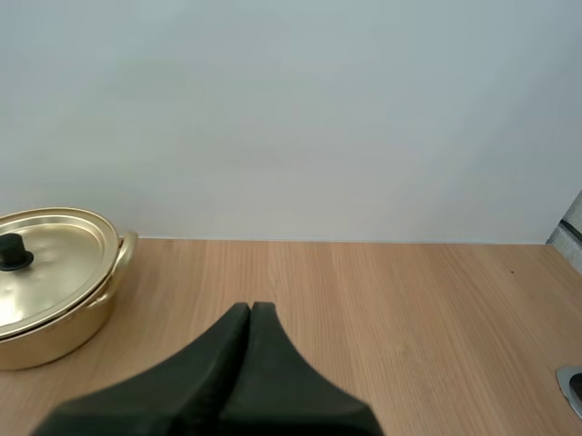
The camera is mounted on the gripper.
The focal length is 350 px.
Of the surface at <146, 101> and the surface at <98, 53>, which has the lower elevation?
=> the surface at <146, 101>
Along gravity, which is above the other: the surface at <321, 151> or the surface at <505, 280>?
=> the surface at <321, 151>
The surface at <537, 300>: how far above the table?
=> 0.0 cm
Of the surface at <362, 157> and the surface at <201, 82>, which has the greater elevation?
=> the surface at <201, 82>
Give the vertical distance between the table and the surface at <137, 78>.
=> 20.9 cm
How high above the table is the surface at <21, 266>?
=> 7.8 cm
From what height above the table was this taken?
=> 32.0 cm
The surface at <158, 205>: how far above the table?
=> 5.4 cm
